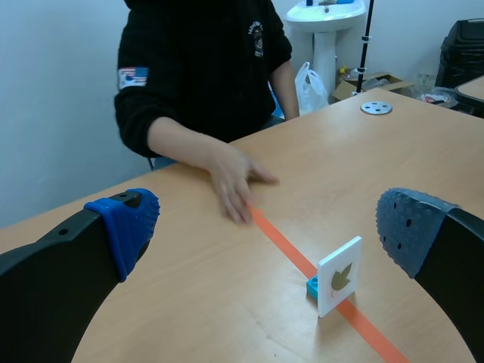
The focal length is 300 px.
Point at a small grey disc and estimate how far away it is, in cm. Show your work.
Pixel: (376, 107)
Edge pixels: (361, 108), (392, 108)
Span in the image = 392 − 361 = 31 px
Physical span ≈ 7.6 cm
Depth = focal length × physical span / span in the image = 300 × 7.6 / 31 = 73.5 cm
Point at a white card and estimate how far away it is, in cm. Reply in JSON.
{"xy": [336, 268], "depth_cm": 31.9}
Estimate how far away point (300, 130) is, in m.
0.723
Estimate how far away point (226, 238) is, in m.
0.462
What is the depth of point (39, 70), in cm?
79.4
